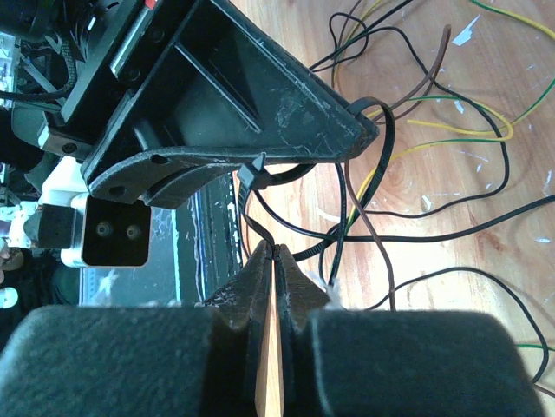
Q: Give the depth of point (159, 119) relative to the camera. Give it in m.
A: 0.145
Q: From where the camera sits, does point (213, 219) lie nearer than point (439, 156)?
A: No
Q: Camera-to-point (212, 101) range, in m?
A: 0.131
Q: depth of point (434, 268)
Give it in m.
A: 0.193
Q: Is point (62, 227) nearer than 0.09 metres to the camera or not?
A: No
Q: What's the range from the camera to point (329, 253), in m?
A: 0.249
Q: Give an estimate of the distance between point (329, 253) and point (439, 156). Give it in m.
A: 0.100
